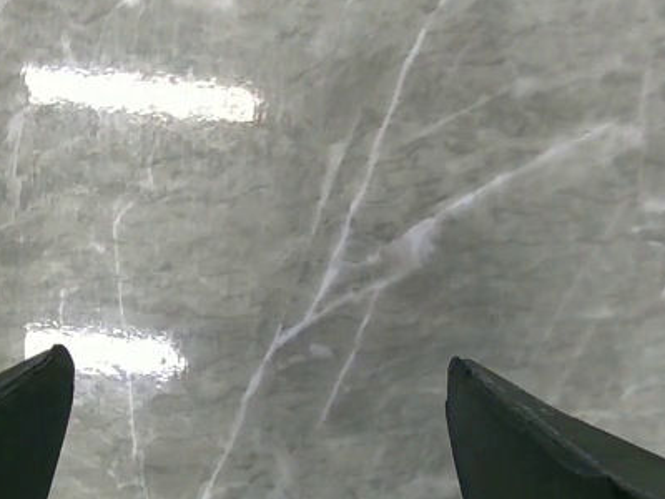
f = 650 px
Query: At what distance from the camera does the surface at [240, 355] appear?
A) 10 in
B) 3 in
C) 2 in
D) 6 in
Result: A
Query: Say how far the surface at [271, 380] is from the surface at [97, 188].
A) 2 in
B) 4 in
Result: B
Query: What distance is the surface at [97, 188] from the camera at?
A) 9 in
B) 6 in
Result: A
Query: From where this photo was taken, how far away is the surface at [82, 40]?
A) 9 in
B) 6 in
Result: A
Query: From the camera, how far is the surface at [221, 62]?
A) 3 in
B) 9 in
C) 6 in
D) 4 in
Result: B
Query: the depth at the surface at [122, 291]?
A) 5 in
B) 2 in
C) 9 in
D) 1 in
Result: C
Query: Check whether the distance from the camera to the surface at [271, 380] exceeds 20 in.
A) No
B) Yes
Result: A
